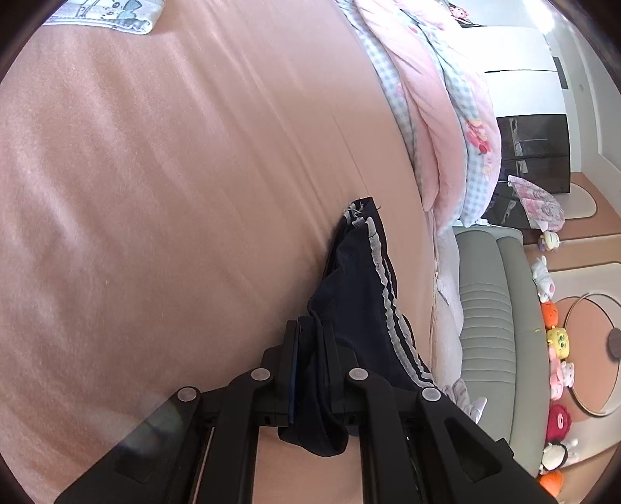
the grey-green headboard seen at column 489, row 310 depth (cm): 89.2
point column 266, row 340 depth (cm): 11.7
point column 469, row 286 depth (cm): 104.8
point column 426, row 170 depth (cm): 65.1
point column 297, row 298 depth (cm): 14.1
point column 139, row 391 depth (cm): 6.1
